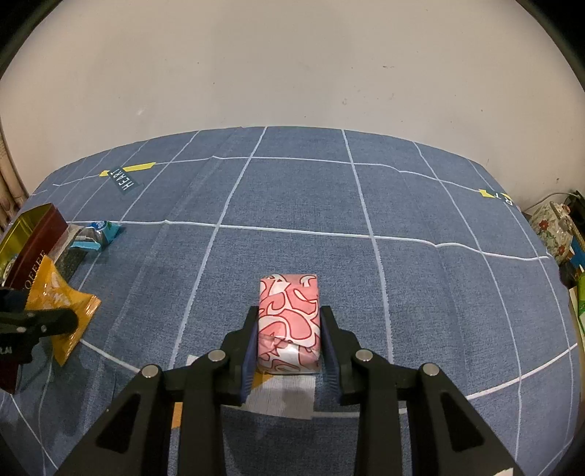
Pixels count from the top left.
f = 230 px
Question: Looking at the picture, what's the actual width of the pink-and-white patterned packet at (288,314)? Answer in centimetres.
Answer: 2.9

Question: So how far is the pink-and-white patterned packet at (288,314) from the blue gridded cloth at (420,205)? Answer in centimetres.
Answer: 18.2

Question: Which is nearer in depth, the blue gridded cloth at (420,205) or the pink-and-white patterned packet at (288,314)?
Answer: pink-and-white patterned packet

